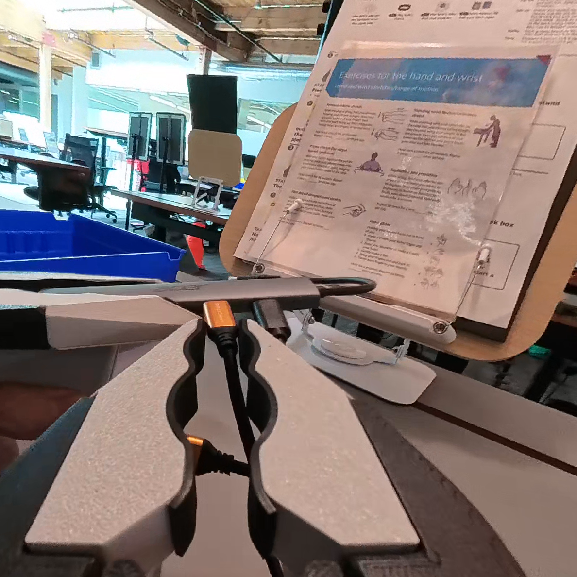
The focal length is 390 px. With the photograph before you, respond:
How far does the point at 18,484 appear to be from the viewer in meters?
0.059

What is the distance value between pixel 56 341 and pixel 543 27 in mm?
563

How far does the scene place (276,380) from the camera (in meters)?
0.099

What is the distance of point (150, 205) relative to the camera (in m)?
2.296

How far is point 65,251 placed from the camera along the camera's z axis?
52.5 centimetres

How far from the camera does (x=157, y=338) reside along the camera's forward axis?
0.144 m

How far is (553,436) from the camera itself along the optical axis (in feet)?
1.542

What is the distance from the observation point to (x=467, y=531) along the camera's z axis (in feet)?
0.214

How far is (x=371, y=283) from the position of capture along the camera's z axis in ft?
0.653

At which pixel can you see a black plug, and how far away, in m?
(270, 316), 0.157 m

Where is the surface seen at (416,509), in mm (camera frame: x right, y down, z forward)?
(22, 39, 68)

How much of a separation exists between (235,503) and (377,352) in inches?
14.86

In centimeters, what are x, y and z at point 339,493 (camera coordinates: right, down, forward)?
(0.9, 3.8, 6.8)

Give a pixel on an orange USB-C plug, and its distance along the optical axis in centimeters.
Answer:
[217,313], 15.0 centimeters
